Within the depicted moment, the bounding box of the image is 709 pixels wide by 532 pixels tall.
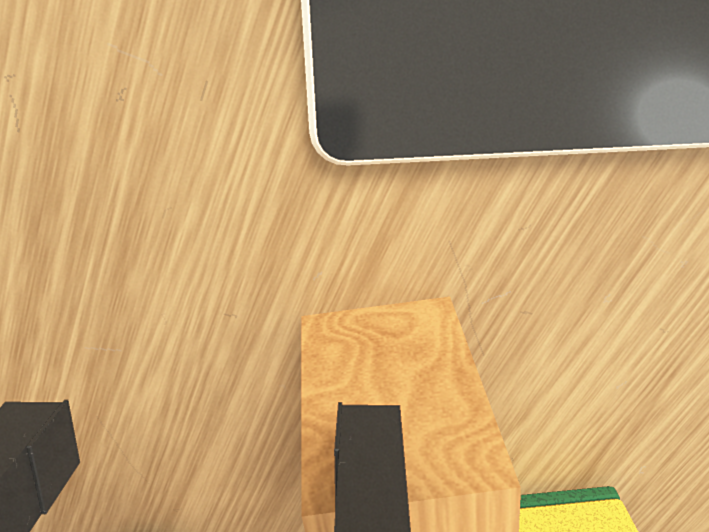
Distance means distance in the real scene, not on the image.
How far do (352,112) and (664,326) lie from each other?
14.4cm

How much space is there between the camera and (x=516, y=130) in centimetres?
18.4

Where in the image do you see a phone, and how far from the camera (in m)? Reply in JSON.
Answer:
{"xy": [506, 75], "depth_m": 0.176}

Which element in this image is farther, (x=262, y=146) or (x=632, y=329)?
(x=632, y=329)

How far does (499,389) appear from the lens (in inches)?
9.64

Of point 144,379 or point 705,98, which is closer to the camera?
point 705,98

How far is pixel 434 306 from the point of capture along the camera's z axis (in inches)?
8.55

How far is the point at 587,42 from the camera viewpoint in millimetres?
173

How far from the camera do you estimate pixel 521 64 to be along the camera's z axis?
17.4 centimetres

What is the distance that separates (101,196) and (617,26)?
0.156 metres

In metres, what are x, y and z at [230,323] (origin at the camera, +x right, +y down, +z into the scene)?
(-0.043, 0.020, 0.220)

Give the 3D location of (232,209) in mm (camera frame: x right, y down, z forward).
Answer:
(-38, -18, 199)

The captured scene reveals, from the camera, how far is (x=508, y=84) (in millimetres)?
177

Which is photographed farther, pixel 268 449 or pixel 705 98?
pixel 268 449

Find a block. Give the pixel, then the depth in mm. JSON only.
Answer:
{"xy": [435, 416], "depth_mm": 173}

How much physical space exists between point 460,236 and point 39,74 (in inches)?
5.26

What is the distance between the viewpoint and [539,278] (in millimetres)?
220

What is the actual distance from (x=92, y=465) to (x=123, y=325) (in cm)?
7.0

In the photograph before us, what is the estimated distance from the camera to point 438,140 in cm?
18.4
